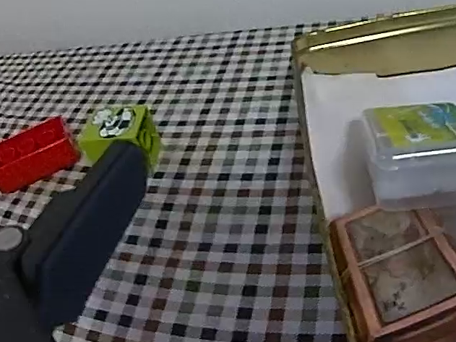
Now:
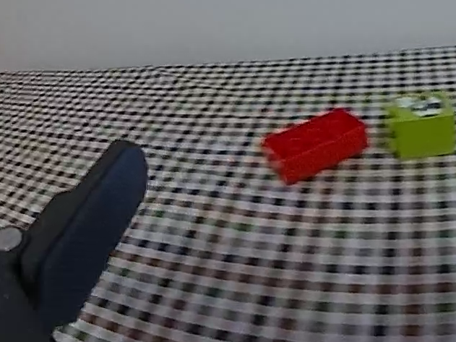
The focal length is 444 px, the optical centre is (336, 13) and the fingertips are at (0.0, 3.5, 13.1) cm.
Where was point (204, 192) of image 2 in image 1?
out of view
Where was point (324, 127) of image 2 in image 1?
[38, 136]
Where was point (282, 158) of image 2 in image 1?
out of view
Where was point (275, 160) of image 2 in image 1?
out of view
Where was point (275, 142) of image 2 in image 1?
out of view
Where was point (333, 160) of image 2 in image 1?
[46, 170]
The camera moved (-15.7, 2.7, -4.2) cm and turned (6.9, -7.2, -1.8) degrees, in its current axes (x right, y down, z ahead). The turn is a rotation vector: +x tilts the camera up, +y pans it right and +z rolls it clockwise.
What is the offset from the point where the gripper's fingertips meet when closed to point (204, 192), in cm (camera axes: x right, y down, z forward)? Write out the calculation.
In image 1: out of view, so can't triangulate
Estimated depth ≈ 25.6 cm
Right of the camera ≈ -8.4 cm
Down from the camera ≈ 11.3 cm
Offset = (right, down, depth) - fingertips = (-8.4, 11.3, 25.6) - (0.0, 3.5, 13.1) = (-8.4, 7.8, 12.5) cm
If I closed now, would that point be between the fingertips? no
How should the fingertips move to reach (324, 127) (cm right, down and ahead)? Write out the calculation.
In image 1: (38, 136)
Lens distortion: too large to triangulate
Estimated depth ≈ 27.9 cm
Right of the camera = (x - centre x) × depth / focal length = (324 - 336) × 27.9 / 444 = -0.8 cm
Down from the camera = (y - centre y) × depth / focal length = (127 - 13) × 27.9 / 444 = 7.2 cm
Offset = (right, down, depth) - fingertips = (-0.8, 7.2, 27.9) - (0.0, 3.5, 13.1) = (-0.8, 3.7, 14.8) cm
If I closed now, would that point be between the fingertips? no
